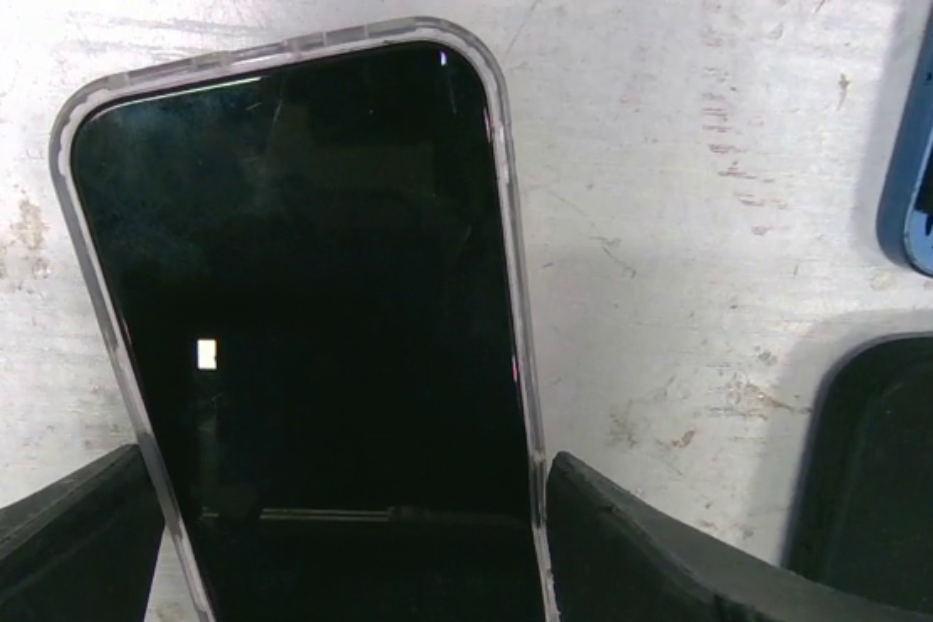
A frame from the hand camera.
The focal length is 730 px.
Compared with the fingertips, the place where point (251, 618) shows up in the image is lower.
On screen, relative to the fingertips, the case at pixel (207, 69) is higher.
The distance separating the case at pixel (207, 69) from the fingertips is 7.8cm.
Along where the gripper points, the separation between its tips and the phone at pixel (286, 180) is 2.1cm.
